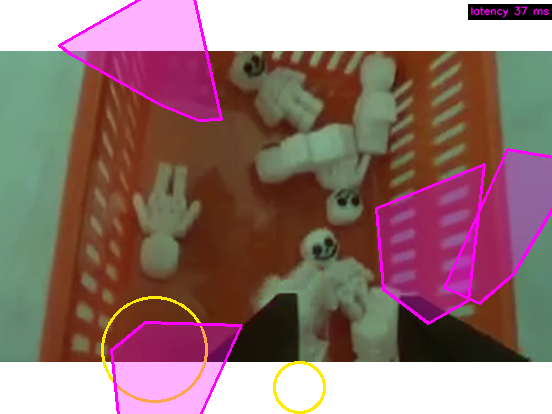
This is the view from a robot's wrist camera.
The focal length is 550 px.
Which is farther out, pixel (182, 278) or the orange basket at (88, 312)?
Pixel (182, 278).
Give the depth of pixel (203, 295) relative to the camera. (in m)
0.172 m.
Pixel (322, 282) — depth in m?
0.177 m.
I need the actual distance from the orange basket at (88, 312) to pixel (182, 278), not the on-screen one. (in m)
0.042 m.
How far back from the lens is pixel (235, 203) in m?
0.184 m.
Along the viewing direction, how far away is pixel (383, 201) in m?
0.194 m.
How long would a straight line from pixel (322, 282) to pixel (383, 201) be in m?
0.039 m.
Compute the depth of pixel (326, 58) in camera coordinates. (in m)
0.196 m.
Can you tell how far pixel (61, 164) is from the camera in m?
0.177 m.
